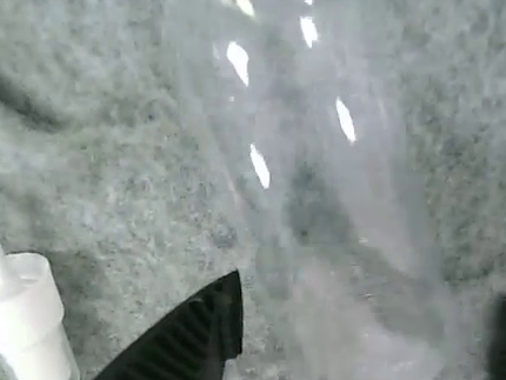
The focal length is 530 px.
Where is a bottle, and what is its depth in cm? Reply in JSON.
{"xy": [275, 33], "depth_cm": 13.0}
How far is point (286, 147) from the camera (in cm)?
14.2
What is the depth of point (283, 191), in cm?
14.8
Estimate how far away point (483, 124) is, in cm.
13.7
